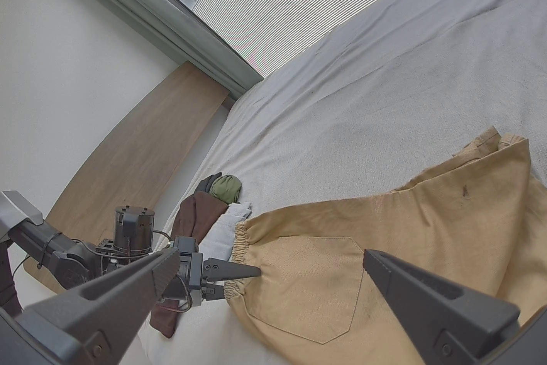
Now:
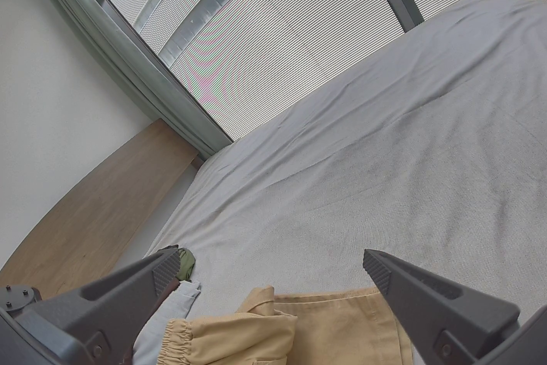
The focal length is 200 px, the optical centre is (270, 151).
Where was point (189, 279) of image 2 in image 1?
[238, 201]
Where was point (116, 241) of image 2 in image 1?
[155, 182]
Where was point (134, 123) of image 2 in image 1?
[162, 67]
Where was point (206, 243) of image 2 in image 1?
[252, 166]
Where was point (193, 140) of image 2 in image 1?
[224, 79]
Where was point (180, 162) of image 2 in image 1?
[211, 102]
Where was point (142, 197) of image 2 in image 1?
[178, 138]
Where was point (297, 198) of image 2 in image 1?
[352, 106]
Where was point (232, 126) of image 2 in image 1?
[263, 64]
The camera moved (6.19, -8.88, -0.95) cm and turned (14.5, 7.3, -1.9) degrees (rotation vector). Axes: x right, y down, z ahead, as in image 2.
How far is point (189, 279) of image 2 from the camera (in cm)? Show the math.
In image 1: (238, 201)
Lens distortion: too large to triangulate
Depth ≈ 46.0 cm
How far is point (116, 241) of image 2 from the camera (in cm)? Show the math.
In image 1: (155, 182)
Lens distortion: too large to triangulate
Depth ≈ 76.7 cm
